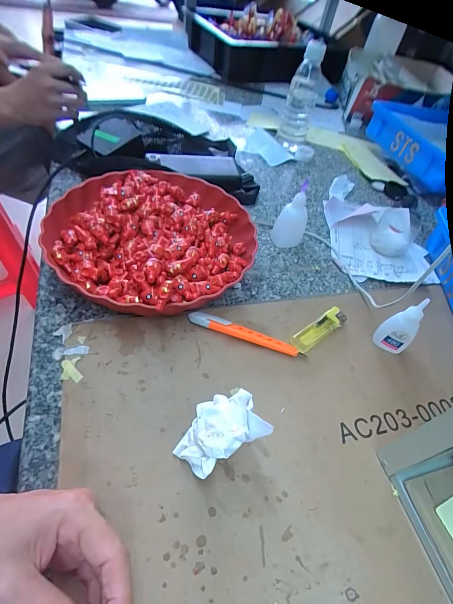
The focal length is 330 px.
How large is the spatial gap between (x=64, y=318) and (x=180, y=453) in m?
0.19

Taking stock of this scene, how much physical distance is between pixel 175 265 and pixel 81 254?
0.379 feet

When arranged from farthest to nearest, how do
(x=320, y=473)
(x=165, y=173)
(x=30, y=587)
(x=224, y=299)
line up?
(x=165, y=173) → (x=224, y=299) → (x=320, y=473) → (x=30, y=587)

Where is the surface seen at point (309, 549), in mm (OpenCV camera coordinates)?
(63, 188, 252)

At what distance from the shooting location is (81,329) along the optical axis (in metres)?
0.34

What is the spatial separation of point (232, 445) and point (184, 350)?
11.6 centimetres

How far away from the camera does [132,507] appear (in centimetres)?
25.4

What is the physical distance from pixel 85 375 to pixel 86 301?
0.09 metres

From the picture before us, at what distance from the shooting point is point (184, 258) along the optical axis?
0.37 m

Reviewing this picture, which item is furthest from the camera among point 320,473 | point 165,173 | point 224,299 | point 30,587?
point 165,173

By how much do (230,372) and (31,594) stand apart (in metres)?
0.21

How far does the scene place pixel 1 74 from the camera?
763mm

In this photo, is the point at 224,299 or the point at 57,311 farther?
the point at 224,299

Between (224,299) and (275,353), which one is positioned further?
(224,299)

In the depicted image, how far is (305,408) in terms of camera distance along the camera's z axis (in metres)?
0.32

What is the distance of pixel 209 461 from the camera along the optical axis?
0.853 ft

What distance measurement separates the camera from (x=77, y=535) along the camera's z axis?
189 millimetres

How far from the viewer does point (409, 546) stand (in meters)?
0.26

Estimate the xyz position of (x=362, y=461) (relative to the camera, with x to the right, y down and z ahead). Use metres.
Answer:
(0.122, 0.144, 0.299)

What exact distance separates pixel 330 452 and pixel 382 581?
0.302ft

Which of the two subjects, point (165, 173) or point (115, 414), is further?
point (165, 173)

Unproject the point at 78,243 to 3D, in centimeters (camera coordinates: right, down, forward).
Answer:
(-17.3, -6.9, 38.7)

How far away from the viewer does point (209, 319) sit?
0.36 metres
